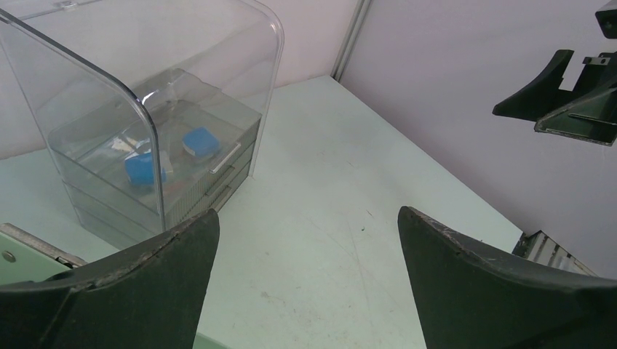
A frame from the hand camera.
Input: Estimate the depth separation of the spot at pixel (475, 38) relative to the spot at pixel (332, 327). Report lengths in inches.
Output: Approx. 9.7in.
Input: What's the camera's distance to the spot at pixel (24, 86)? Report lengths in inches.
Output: Approx. 11.6in.
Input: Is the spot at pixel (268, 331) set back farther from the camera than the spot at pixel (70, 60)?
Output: Yes.
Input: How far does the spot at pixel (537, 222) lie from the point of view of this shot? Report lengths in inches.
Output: Approx. 30.8in.
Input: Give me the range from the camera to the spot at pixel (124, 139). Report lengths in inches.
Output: Approx. 13.7in.
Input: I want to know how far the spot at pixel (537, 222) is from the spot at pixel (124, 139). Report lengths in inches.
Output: Approx. 35.8in.
